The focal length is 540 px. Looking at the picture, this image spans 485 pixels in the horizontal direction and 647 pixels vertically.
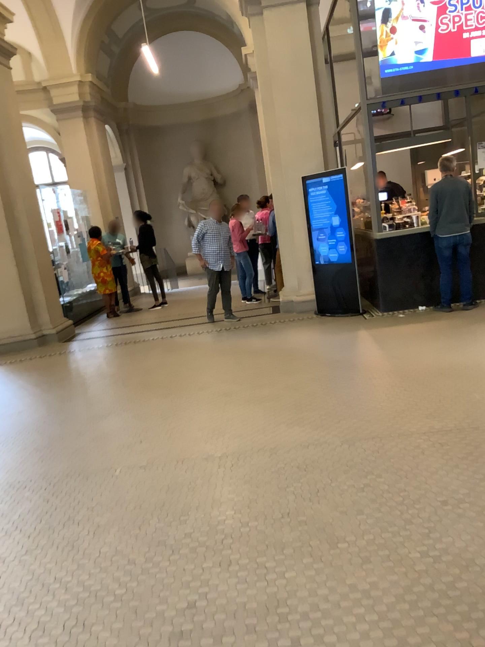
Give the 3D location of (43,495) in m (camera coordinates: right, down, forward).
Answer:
(-1.17, 1.02, 3.18)

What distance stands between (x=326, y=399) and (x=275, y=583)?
2.04m

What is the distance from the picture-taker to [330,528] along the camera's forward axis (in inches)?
96.7

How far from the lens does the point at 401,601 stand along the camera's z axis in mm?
1966

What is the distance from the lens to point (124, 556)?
8.13 feet

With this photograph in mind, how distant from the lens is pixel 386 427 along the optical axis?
3.43m

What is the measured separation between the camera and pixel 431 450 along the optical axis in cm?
304

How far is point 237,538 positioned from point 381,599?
0.73 m

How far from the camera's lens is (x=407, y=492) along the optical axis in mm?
2645

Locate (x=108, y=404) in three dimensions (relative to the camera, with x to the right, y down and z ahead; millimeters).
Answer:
(-1161, 713, 4680)

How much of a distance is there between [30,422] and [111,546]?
2.24m

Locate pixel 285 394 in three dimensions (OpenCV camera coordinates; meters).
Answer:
(0.33, 0.58, 4.30)

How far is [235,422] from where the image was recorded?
388cm

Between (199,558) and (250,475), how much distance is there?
74 cm

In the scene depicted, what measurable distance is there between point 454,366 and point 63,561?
3176 millimetres

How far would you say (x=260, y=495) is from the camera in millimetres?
2830

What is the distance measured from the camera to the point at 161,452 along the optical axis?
3.55 metres
